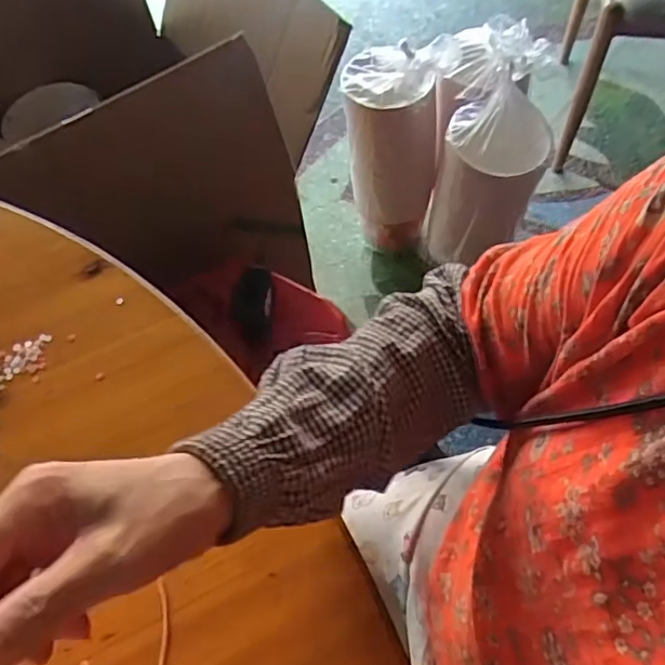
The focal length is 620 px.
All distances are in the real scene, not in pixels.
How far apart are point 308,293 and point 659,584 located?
608mm

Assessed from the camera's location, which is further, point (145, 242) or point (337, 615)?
point (145, 242)

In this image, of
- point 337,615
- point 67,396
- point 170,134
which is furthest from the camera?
point 170,134

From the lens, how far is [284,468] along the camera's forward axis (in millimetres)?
300

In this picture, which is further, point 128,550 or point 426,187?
point 426,187

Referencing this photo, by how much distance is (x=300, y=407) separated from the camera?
1.065 ft

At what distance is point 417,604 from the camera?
0.56 m

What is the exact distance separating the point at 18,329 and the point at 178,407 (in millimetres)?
149

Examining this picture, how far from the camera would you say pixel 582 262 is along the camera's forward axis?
30.3 cm

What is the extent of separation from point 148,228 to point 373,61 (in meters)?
0.49

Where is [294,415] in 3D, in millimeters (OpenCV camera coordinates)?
(-19, 42, 320)

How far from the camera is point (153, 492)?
259 millimetres

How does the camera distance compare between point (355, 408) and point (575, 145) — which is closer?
point (355, 408)

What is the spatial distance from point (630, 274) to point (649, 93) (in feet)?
4.93

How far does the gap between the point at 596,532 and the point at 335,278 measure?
110.4cm

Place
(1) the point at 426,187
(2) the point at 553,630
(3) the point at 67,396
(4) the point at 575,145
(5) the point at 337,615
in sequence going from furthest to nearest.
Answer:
(4) the point at 575,145 > (1) the point at 426,187 > (3) the point at 67,396 > (5) the point at 337,615 > (2) the point at 553,630

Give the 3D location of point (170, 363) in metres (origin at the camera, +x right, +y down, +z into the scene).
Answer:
(-0.123, 0.024, 0.479)

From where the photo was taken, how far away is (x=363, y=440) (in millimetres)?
340

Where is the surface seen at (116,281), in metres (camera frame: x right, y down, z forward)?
(-0.176, -0.042, 0.512)

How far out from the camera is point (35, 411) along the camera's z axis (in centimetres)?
46.6

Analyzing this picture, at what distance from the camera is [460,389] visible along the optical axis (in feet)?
1.27

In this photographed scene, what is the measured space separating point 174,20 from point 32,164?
47.7 centimetres

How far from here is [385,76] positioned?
99.2 centimetres
